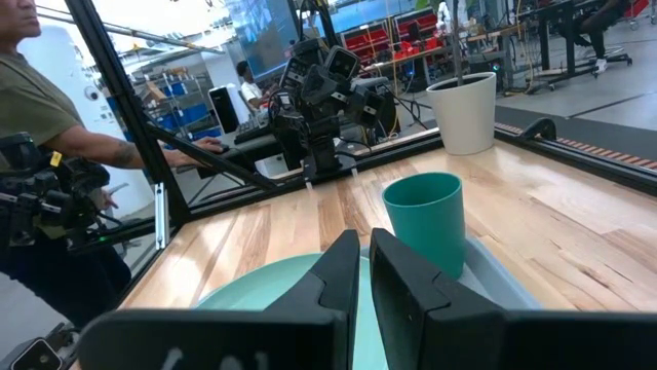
<question>How far would I have to move to get from the surface at x=222, y=292 to the surface at x=187, y=46 in a straight line in centimetres?</question>
<answer>around 470.1 centimetres</answer>
<question>How far from the camera would you say the surface at x=160, y=88 is in centimetres?</question>
<answer>around 421.8 centimetres</answer>
<question>Which is the more faraway one, the surface at x=485, y=271 or the surface at x=187, y=46?</question>
<answer>the surface at x=187, y=46</answer>
<question>the surface at x=15, y=315 further from lens than the surface at x=459, y=130
True or false?</question>
<answer>true</answer>
<question>How far back from the lens is the surface at x=222, y=292 in centimetres?</question>
<answer>around 39.6 centimetres</answer>
<question>Calculate the distance from the surface at x=485, y=271 to the surface at x=128, y=128. I need it in centimetres.</question>
<answer>around 70.9 centimetres</answer>
<question>Is the surface at x=128, y=128 more than 100 centimetres from where the picture was taken? True or false?</question>
<answer>false</answer>
